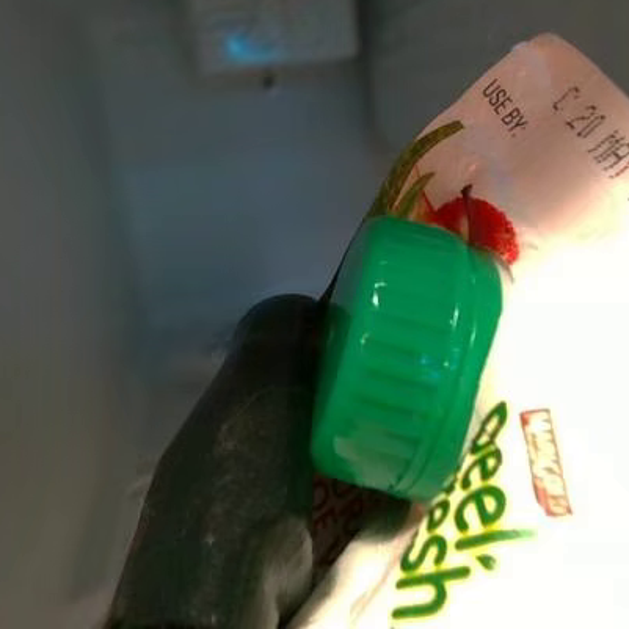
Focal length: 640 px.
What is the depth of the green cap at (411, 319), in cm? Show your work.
Real span ≈ 2.7 cm
Opposite edges: (366, 485), (437, 228)
Apparent span = √((437 - 366)² + (485 - 228)²) = 267 px
Depth = focal length · real span / apparent span = 640 · 2.7 / 267 = 6.5 cm
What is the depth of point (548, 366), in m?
0.064
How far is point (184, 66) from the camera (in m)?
0.329
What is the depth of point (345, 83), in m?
0.344
